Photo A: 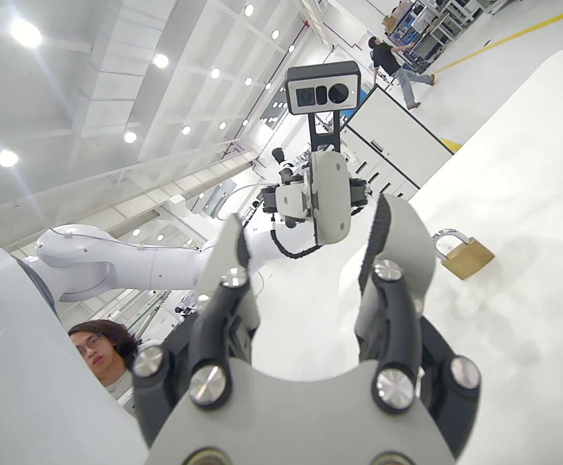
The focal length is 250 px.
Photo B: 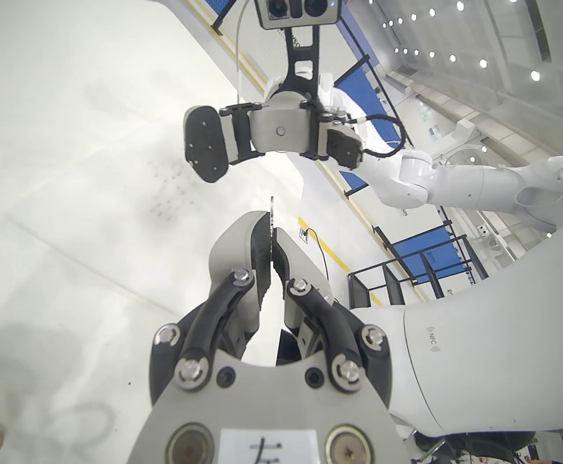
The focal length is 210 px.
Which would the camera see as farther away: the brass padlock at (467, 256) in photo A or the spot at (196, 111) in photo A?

The spot at (196, 111) in photo A

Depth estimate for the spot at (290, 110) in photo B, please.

About 0.18 m

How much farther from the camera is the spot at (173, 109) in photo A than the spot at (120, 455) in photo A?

About 3.93 m

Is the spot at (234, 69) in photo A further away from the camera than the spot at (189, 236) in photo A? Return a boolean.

False

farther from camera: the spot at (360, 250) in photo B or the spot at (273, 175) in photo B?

The spot at (360, 250) in photo B

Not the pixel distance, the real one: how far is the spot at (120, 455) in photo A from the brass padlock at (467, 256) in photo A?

About 0.49 m

